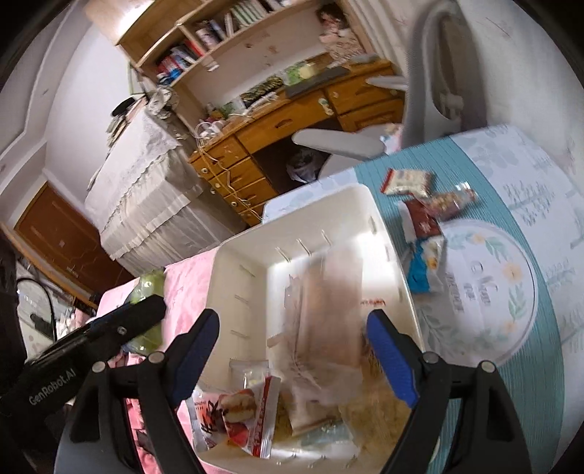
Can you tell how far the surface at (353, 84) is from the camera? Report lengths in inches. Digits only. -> 29.8
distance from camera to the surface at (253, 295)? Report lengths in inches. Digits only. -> 14.5
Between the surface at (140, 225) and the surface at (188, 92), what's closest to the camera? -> surface at (188, 92)
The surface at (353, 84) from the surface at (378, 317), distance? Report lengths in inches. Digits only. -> 40.6
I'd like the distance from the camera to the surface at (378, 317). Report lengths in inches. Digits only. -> 4.1
